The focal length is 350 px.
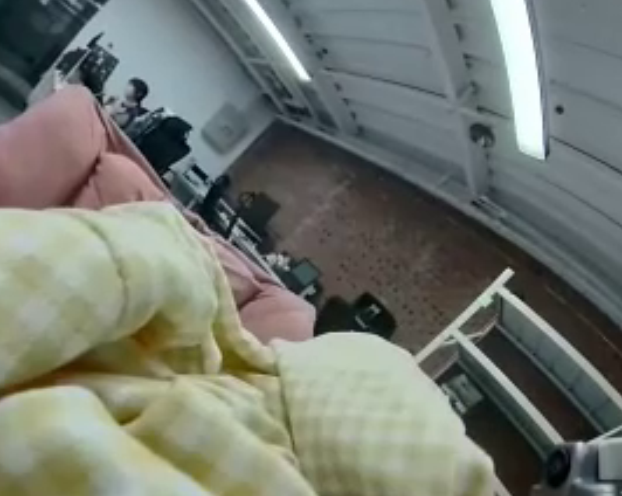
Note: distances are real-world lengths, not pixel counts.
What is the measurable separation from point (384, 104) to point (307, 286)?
2084 mm

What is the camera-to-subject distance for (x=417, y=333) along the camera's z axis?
122.13 inches

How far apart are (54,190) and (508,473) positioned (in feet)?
9.672

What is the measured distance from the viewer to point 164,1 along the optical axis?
151.11 inches

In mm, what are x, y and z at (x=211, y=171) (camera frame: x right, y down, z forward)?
(-1337, -1097, 4868)

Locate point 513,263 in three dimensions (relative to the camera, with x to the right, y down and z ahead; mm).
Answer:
(1756, 80, 3100)

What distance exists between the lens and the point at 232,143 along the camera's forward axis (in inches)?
193.06

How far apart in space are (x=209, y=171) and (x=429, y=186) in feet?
9.260

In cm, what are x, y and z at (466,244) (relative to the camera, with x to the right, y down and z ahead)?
(142.9, -6.0, 337.0)

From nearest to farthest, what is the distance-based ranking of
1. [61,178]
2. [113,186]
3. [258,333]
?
[61,178] → [113,186] → [258,333]

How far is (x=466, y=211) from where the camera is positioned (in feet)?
11.346

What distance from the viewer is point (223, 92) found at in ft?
15.388

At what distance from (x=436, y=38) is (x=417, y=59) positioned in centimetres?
66.6

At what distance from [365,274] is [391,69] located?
6.401 ft

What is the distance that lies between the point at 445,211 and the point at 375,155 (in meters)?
1.088

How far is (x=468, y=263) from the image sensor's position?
10.716 ft

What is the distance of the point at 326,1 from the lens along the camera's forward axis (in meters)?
3.155

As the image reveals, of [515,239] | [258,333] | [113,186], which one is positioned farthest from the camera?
[515,239]

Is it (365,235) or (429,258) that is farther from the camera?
(365,235)

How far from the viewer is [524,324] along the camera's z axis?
244.1 cm

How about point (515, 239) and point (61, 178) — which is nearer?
point (61, 178)

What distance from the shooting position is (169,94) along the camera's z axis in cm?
432.8

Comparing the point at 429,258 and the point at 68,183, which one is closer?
the point at 68,183
